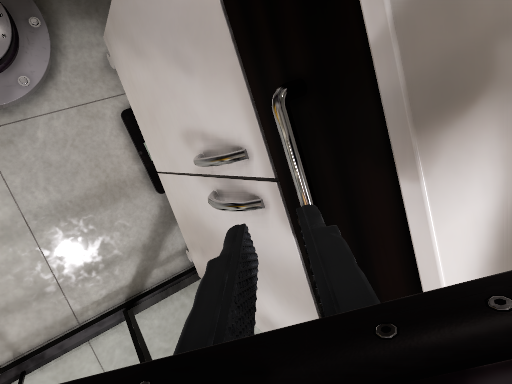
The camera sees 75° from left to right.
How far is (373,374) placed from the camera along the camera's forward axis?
5.4cm

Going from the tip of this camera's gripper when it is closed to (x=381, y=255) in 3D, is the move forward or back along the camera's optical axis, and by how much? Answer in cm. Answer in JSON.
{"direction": "forward", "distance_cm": 9.8}

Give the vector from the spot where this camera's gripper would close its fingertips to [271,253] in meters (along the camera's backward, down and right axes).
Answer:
(-0.293, 0.065, 0.011)

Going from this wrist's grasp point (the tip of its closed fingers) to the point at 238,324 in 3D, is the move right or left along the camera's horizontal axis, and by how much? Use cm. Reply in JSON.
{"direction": "left", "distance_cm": 1.7}

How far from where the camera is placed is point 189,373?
68 mm

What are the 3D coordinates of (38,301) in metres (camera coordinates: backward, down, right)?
(-0.939, 0.311, -0.617)

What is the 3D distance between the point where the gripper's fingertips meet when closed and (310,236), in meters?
0.047

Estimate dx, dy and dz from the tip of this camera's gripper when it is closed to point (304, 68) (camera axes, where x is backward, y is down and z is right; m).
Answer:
(-0.088, -0.125, 0.028)

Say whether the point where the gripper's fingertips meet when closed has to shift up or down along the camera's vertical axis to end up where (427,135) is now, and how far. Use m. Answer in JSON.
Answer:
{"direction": "up", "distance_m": 0.059}

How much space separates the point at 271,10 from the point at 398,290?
0.852 feet

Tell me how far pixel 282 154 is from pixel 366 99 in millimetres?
131

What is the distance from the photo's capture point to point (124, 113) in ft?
3.259

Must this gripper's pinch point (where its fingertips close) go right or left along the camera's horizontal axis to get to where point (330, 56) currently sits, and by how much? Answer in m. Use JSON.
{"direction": "right", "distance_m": 0.043}

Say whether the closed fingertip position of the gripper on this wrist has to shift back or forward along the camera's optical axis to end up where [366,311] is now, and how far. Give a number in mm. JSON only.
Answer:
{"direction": "back", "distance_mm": 115}

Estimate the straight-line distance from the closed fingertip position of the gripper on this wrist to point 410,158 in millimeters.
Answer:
102

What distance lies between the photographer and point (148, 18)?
524mm

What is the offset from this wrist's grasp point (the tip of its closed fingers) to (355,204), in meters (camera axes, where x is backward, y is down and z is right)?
(-0.100, -0.013, 0.074)

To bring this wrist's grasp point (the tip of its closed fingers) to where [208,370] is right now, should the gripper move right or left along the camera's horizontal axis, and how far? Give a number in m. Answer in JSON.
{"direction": "left", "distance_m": 0.021}

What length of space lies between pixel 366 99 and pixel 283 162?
0.446 ft

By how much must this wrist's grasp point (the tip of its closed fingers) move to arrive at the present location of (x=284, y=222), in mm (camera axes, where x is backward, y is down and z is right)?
(-222, 14, 23)
